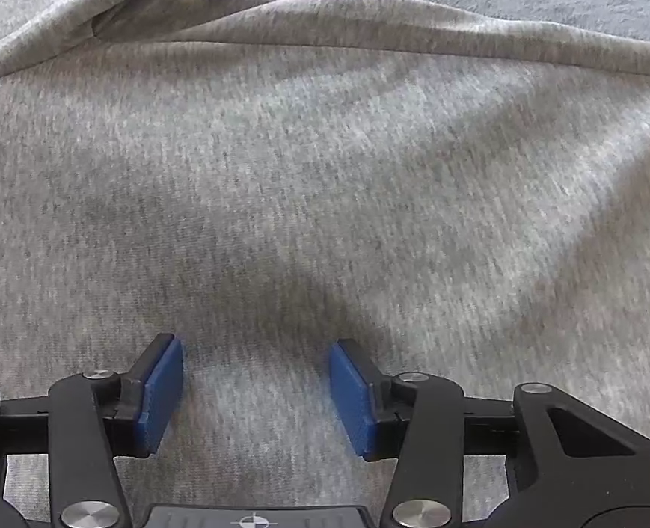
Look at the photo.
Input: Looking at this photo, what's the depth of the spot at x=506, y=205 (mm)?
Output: 177 millimetres
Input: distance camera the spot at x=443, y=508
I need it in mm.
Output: 67 millimetres
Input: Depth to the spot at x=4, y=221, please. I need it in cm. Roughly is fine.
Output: 16 centimetres
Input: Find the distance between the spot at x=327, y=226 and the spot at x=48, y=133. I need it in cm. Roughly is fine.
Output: 10 centimetres
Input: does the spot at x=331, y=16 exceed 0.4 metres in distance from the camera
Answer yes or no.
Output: no
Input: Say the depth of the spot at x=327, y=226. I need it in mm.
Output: 166 millimetres
